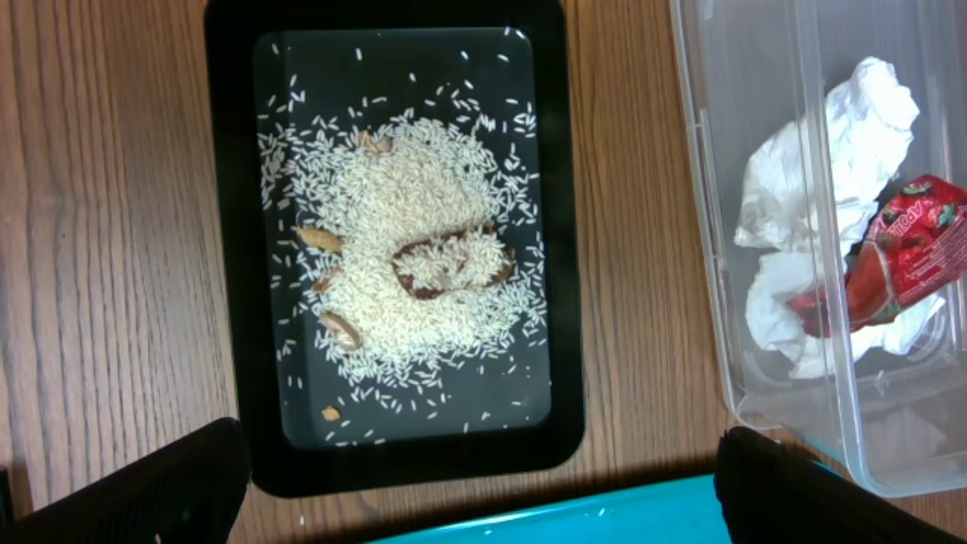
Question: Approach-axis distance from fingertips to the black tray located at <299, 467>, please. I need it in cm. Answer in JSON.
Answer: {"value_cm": 14.2}

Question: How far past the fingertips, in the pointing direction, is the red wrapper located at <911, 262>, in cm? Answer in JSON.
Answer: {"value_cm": 20.4}

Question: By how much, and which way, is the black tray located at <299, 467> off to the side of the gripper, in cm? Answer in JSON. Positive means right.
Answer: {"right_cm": -11.2}

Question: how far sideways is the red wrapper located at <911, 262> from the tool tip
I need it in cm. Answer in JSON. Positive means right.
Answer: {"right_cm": 26.5}

